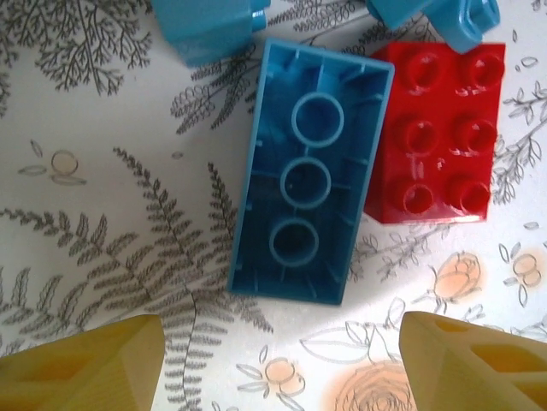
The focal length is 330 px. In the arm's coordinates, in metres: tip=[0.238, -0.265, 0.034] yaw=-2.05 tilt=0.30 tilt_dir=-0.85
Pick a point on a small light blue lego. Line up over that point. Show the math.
Small light blue lego: at (462, 21)
Spot straight below the gripper: (275, 295)
Gap right in the picture ≈ 0.043 m
Gap up in the picture ≈ 0.078 m
Picture right, in the arm's axes = (cos(yaw), sin(yaw)) = (cos(-2.05), sin(-2.05)) = (-0.461, -0.887)
Picture up, in the arm's axes = (-sin(yaw), cos(yaw)) = (0.887, -0.461)
Move = gap right * picture right + gap up * picture up = 0.043 * (-0.461, -0.887) + 0.078 * (0.887, -0.461) = (0.049, -0.074) m
New position = tip + move = (0.238, -0.265) + (0.049, -0.074) = (0.287, -0.339) m
Length of the move = sqrt(0.049^2 + (-0.074)^2) = 0.089 m
Lined up already (within 0.02 m)? 0.089 >= 0.02, so no
